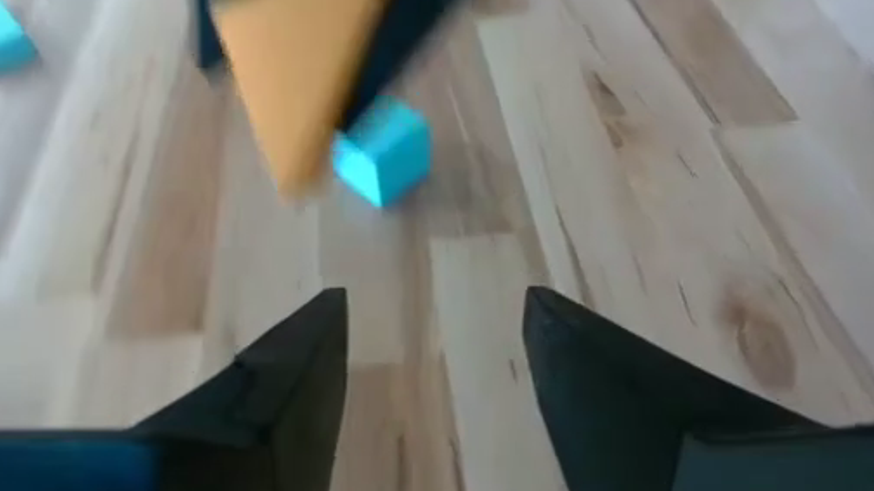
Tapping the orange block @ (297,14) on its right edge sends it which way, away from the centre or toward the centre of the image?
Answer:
away from the centre
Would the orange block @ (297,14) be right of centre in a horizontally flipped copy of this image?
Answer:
yes
